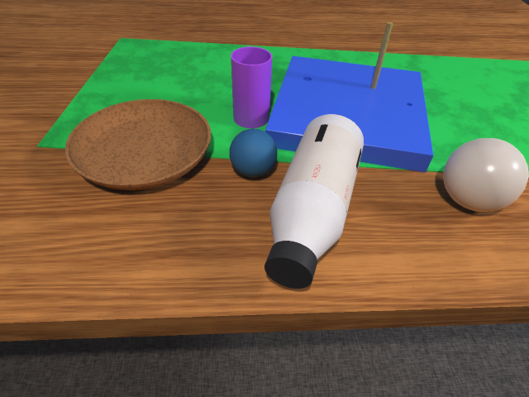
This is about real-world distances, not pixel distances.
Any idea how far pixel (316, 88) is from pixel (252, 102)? 7.9cm.
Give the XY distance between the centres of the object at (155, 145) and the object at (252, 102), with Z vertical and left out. 11.2cm.
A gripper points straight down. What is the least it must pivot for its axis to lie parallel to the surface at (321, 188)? 78 degrees.
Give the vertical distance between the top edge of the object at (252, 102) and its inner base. 6.2cm.
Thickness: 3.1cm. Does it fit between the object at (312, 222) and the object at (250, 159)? No.
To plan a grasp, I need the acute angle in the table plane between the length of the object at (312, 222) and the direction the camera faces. 17 degrees.
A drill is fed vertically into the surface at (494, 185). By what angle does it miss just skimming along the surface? 25 degrees.
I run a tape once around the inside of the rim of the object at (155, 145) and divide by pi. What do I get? 11.6cm.
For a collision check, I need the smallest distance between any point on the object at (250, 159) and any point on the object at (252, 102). 4.3cm.
